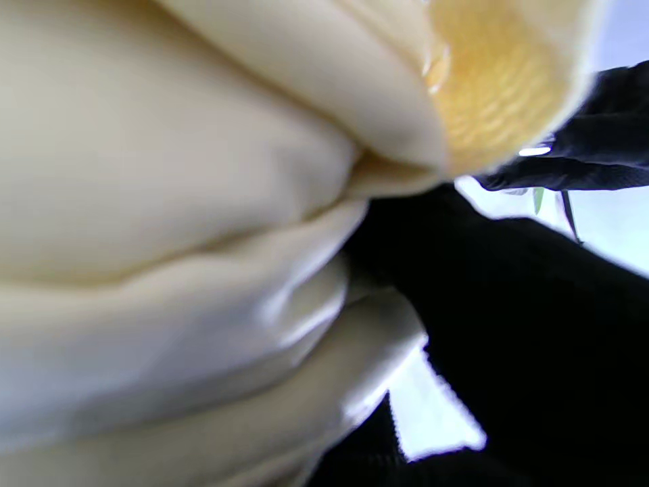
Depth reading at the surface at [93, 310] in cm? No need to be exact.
6
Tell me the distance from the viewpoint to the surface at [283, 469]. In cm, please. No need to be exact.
7
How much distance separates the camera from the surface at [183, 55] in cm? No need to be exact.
6
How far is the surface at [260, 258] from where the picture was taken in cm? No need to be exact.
7
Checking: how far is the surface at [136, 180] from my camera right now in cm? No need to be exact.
6
